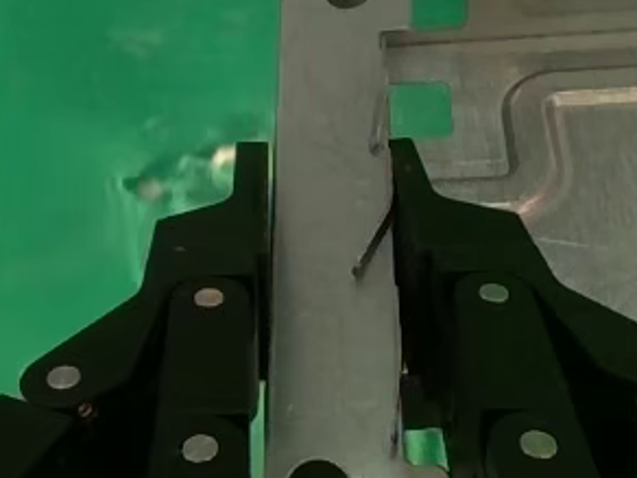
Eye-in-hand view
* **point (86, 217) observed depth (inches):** 10.3
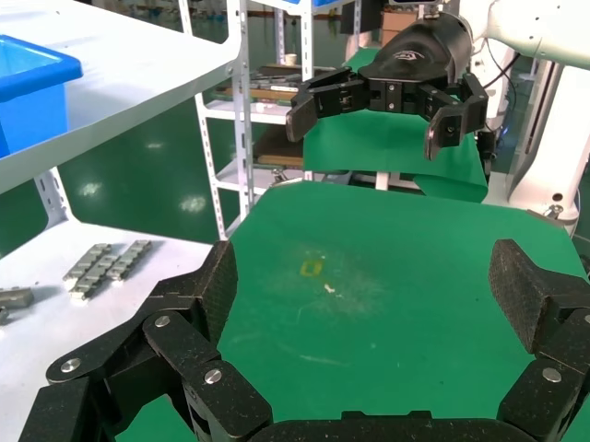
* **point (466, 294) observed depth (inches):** 22.7
